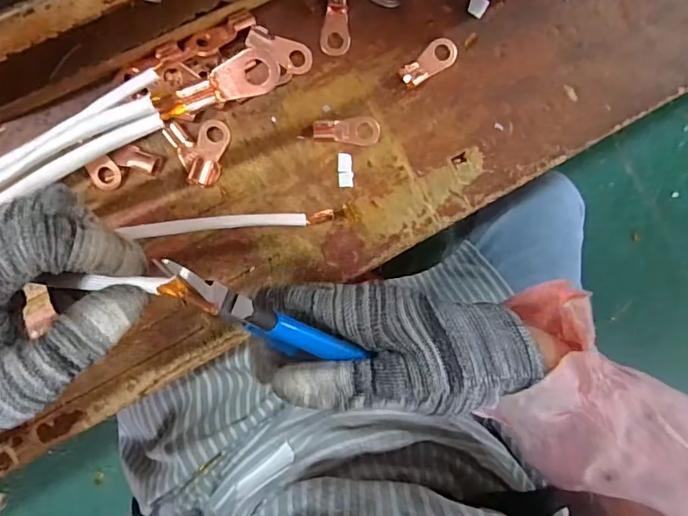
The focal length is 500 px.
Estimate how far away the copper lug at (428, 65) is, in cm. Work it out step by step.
Opposite edges: (405, 85), (454, 43)
True span ≈ 4.1 cm
Span in pixels = √((454 - 405)² + (85 - 43)²) = 65 px
Distance from the camera = focal length × true span / span in pixels = 500 × 4.1 / 65 = 31.5 cm
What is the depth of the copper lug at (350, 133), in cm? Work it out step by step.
Opposite edges: (311, 131), (380, 131)
True span ≈ 4.3 cm
Span in pixels = 380 - 311 = 69 px
Distance from the camera = focal length × true span / span in pixels = 500 × 4.3 / 69 = 31.2 cm
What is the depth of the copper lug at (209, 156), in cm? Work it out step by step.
Opposite edges: (219, 119), (199, 185)
True span ≈ 4.3 cm
Span in pixels = √((219 - 199)² + (185 - 119)²) = 69 px
Distance from the camera = focal length × true span / span in pixels = 500 × 4.3 / 69 = 31.2 cm
